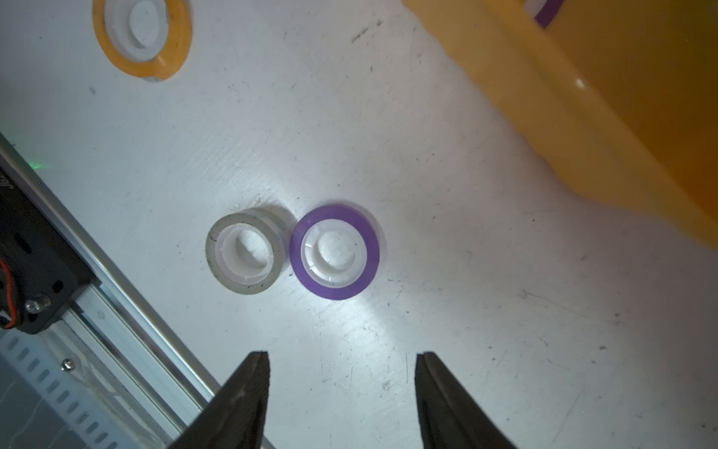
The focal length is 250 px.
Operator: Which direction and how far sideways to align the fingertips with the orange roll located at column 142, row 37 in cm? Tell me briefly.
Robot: Should be 12.1 cm left.
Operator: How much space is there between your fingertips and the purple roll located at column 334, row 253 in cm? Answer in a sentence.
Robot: I'd put it at 7.1 cm.
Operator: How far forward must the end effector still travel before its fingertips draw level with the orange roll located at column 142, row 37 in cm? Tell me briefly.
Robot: Approx. 11.1 cm.
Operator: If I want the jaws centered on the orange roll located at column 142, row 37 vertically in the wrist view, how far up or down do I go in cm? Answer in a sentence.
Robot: You need 11.3 cm up.
